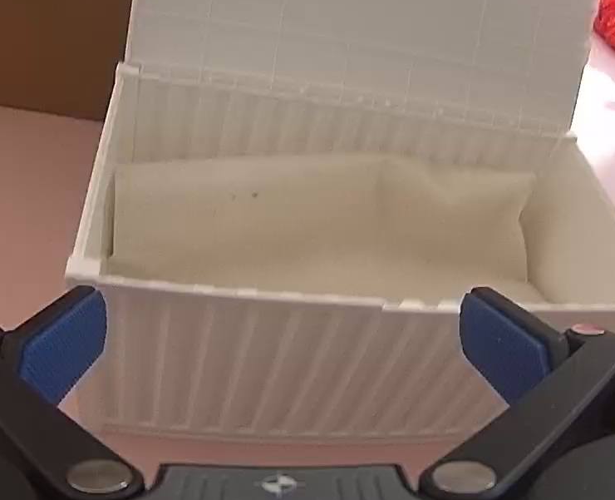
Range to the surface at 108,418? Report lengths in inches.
8.8

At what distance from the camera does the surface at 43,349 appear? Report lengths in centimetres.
10.4

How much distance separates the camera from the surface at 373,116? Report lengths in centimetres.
26.5

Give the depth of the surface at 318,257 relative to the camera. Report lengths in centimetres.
27.1

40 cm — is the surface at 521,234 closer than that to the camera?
Yes

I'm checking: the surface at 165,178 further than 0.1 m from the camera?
Yes

